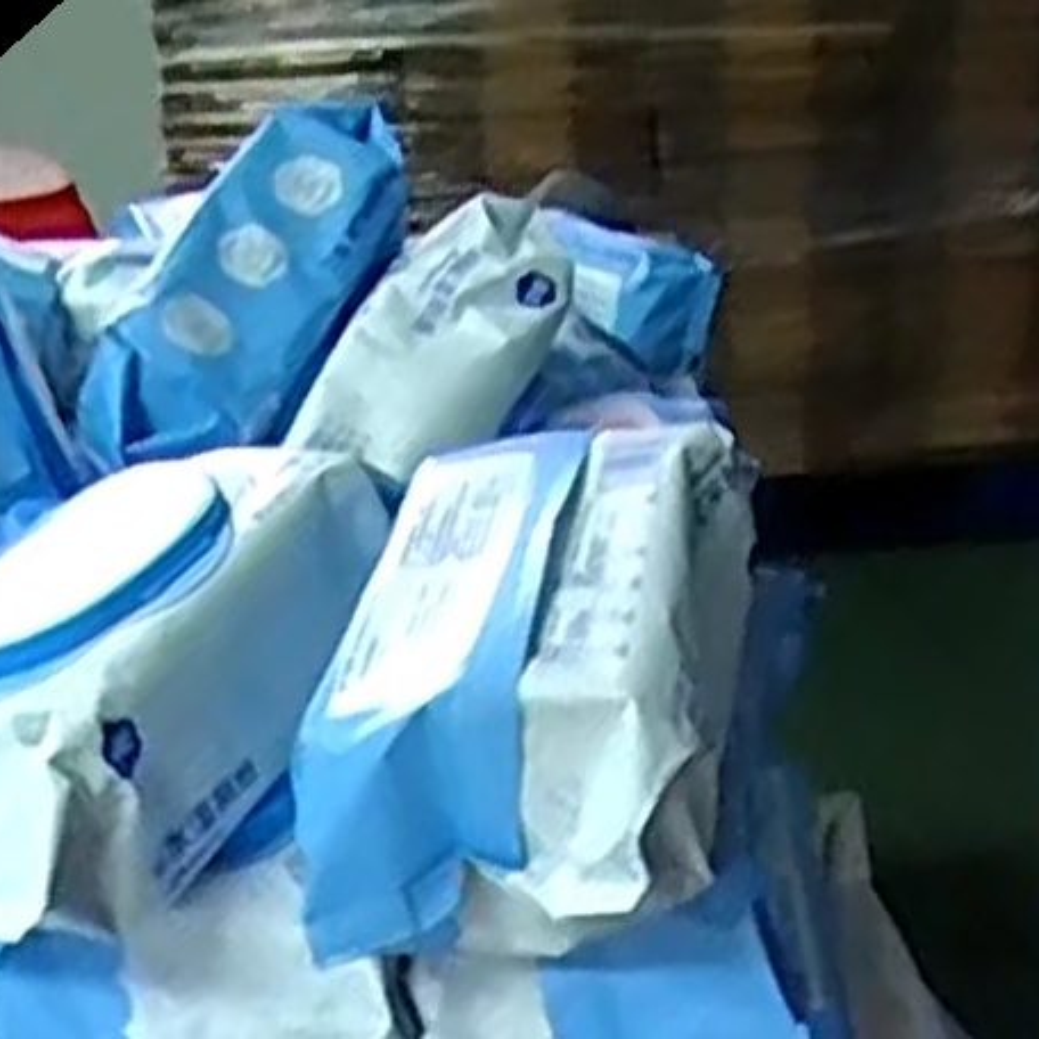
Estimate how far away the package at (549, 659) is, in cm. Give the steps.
Edge pixels: (535, 434), (535, 957)
Physical size: about 14.7 cm
Size in the image = 957 - 434 = 523 px
Focal length: about 1750 px
Depth = focal length * physical size / size in the image = 1750 * 14.7 / 523 = 49.2 cm
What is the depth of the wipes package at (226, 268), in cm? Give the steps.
Edge pixels: (376, 102), (104, 469)
Physical size: about 17.7 cm
Size in the image = sqrt((376 - 104)^2 + (469 - 102)^2) = 457 px
Depth = focal length * physical size / size in the image = 1750 * 17.7 / 457 = 67.8 cm
